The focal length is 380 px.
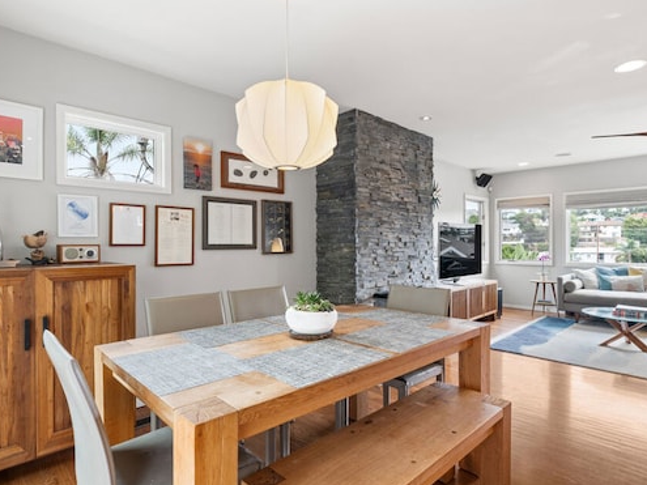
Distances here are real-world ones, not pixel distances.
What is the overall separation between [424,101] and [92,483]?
3666 mm

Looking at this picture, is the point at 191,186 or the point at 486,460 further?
the point at 191,186

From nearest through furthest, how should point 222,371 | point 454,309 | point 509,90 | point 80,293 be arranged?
point 222,371 < point 80,293 < point 509,90 < point 454,309

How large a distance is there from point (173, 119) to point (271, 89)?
1740mm

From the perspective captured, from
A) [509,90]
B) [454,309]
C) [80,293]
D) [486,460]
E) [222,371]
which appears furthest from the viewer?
[454,309]

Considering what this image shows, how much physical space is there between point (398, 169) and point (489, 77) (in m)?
1.44

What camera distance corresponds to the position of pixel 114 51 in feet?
8.51

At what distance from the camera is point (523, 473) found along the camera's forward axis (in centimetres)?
202

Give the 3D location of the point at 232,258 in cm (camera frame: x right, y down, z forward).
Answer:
(-82, 14, 339)

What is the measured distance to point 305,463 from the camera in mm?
1346

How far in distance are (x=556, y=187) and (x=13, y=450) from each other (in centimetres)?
773

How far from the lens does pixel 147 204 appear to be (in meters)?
2.87

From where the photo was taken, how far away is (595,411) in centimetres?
275

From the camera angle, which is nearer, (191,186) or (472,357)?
(472,357)

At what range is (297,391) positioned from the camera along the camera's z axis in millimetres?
1195

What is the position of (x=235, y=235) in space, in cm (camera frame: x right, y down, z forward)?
(-79, -6, 341)

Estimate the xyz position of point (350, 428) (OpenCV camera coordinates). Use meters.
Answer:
(0.12, 0.79, 1.61)

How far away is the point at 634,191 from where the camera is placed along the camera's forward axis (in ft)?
19.8

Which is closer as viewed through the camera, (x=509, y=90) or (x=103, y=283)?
(x=103, y=283)

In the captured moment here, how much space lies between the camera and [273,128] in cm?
166

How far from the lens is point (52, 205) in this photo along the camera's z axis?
8.00ft

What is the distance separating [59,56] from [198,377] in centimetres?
244

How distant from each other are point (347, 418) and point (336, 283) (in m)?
1.69
